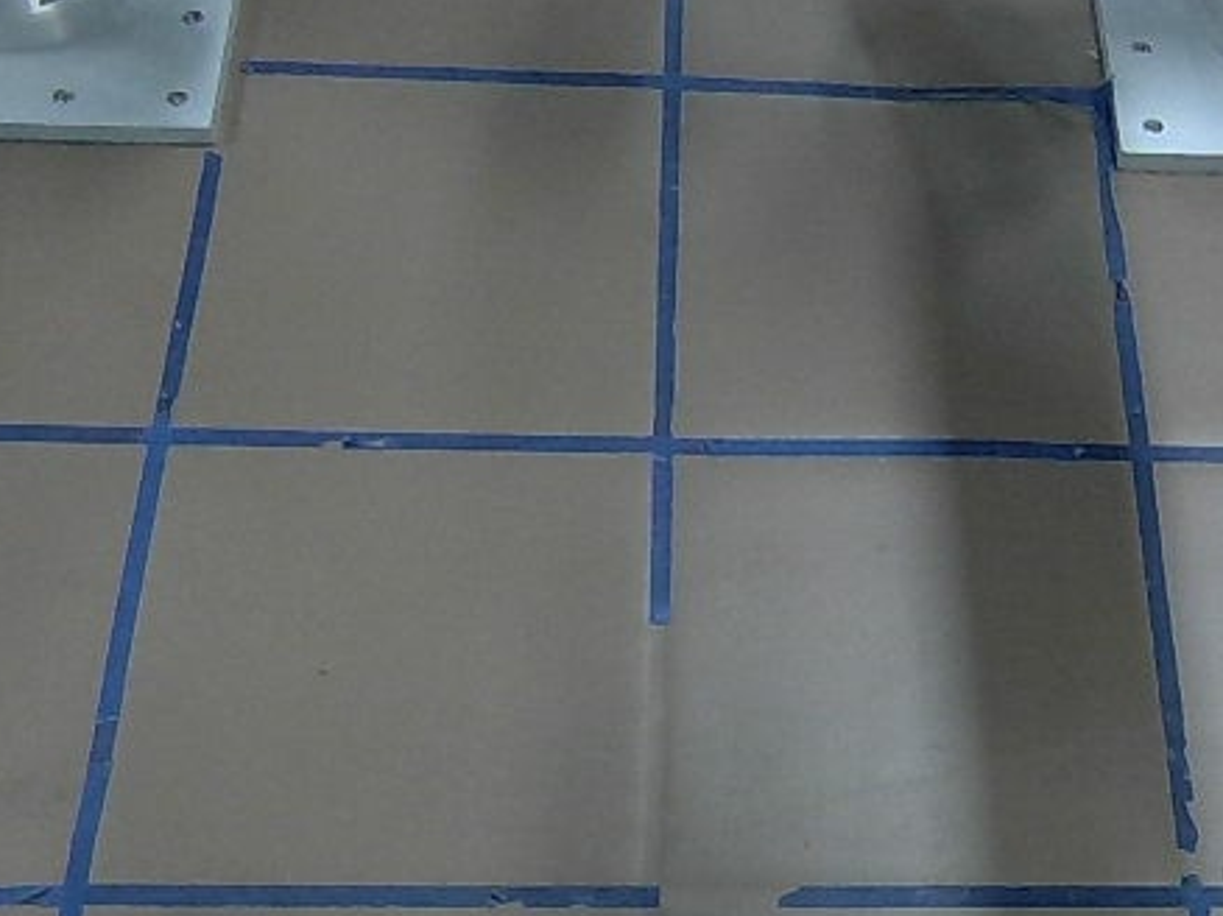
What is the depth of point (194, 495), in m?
0.94
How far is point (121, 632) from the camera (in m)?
0.91
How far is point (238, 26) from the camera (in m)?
1.09
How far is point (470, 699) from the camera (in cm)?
89.7
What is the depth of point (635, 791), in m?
0.87
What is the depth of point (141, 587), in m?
0.92
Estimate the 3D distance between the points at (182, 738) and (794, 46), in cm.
52.0
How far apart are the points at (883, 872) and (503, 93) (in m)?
0.51
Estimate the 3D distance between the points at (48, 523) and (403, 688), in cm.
19.8
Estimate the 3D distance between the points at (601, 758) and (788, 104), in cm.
41.4
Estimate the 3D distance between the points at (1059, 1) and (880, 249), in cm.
22.4
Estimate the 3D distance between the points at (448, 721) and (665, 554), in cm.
13.3
